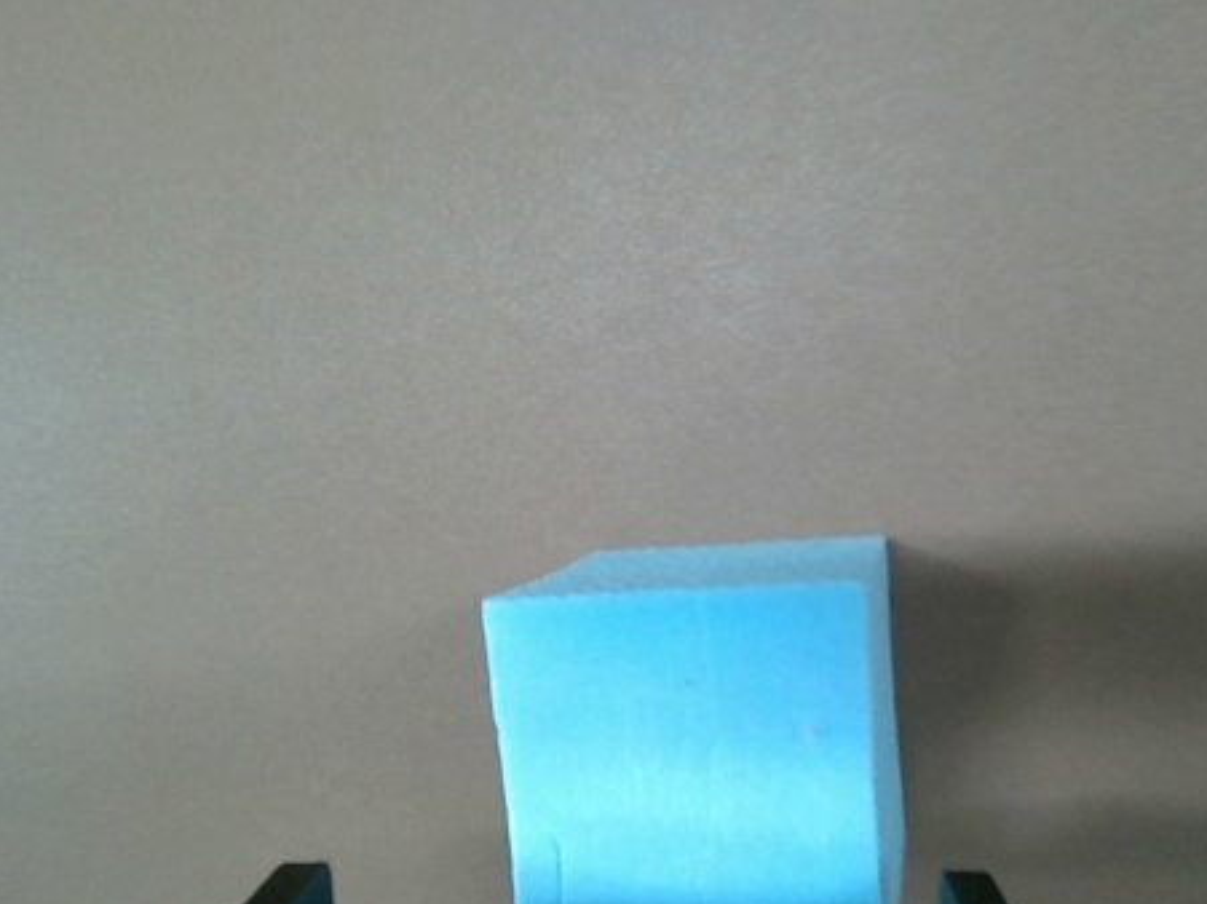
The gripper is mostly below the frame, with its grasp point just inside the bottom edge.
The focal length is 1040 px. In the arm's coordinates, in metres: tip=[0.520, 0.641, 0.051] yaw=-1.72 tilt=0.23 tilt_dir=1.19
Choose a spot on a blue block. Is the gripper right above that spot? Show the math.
Blue block: at (697, 760)
Where the gripper would land: (645, 891)
Error right in the image ≈ 0.011 m
Error up in the image ≈ 0.025 m
Image right, in the arm's axes = (cos(yaw), sin(yaw)) = (cos(-1.72), sin(-1.72)) = (-0.149, -0.989)
Image up, in the arm's axes = (-sin(yaw), cos(yaw)) = (0.989, -0.149)
Move = error right * image right + error up * image up = 0.011 * (-0.149, -0.989) + 0.025 * (0.989, -0.149) = (0.023, -0.015) m
Goal = tip + move = (0.520, 0.641) + (0.023, -0.015) = (0.543, 0.626) m
Distance to move = sqrt(0.023^2 + (-0.015)^2) = 0.027 m
Lined up (within 0.02 m)? 0.027 >= 0.02, so no
